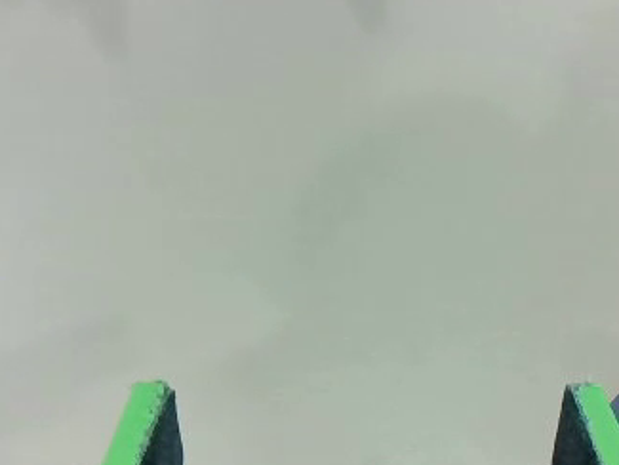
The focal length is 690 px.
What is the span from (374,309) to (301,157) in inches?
2.76

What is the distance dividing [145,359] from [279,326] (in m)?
0.058

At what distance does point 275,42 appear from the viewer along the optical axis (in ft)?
0.813

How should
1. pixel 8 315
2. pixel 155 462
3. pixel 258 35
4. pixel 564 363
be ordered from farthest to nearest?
pixel 564 363
pixel 8 315
pixel 258 35
pixel 155 462

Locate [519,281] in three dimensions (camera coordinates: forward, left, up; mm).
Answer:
(281, -88, -21)

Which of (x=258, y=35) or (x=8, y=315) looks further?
(x=8, y=315)

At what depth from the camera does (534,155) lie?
0.870 ft

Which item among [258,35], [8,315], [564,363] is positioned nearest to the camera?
[258,35]

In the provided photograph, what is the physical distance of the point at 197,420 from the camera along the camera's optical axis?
0.292m

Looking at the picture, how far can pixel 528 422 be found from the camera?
0.996 ft

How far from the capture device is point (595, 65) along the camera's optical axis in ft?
0.838

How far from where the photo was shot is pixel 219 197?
0.264 metres

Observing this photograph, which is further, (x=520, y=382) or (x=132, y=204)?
(x=520, y=382)

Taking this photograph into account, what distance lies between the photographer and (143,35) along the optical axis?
24.4 centimetres

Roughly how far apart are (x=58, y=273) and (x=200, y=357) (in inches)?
2.69

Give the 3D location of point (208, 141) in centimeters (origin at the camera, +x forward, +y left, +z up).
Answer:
(25.7, 3.8, 3.4)

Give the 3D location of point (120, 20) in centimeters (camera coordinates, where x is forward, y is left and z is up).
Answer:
(24.2, 7.1, 7.8)

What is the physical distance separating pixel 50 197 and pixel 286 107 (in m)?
0.099

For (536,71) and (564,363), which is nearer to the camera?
(536,71)

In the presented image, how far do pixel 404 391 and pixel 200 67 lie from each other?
160mm

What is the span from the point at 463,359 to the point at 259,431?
0.095 metres

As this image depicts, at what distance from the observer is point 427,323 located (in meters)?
0.284

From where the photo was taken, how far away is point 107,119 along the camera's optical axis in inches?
9.93
